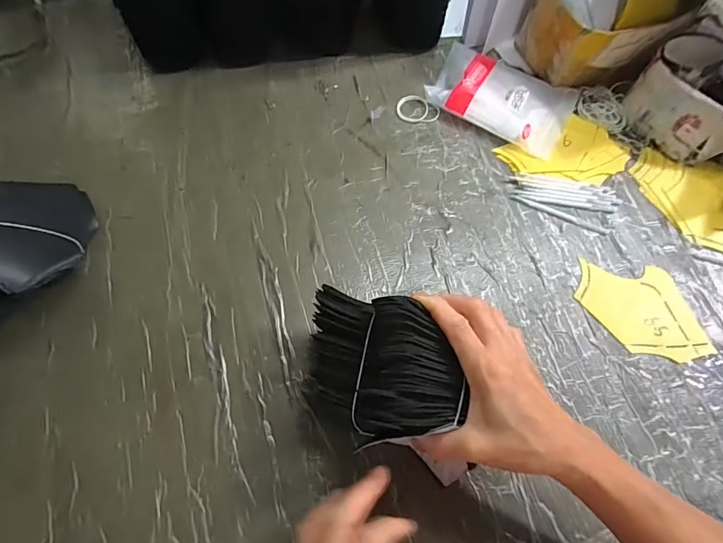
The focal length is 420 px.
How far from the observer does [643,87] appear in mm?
532

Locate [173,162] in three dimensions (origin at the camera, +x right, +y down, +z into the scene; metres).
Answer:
(-0.220, -0.126, 0.495)

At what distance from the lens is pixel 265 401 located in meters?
0.384

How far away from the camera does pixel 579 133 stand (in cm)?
54.0

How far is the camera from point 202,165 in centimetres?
49.6

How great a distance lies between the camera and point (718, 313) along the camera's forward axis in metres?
0.450

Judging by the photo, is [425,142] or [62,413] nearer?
[62,413]

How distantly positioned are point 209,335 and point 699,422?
475 mm

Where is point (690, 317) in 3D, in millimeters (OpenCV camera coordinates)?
(338, 48, 444)

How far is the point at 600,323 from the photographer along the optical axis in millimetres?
440

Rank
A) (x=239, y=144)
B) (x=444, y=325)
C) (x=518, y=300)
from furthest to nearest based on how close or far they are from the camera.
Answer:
(x=239, y=144), (x=518, y=300), (x=444, y=325)

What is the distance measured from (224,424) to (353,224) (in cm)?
24.7

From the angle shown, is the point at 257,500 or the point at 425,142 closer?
the point at 257,500

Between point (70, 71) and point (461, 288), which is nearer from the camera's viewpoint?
point (461, 288)

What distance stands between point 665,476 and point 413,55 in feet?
1.828

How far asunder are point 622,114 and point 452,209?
0.869 ft

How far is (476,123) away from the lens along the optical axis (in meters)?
0.542

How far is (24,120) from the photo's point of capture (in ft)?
1.623

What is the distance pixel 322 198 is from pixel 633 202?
1.188 feet

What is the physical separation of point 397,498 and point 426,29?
21.97 inches

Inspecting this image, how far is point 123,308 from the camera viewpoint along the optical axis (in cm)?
41.6

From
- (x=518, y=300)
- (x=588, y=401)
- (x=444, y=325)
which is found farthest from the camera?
(x=518, y=300)

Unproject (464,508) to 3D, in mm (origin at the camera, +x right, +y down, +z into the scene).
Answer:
(89, 205, 357)
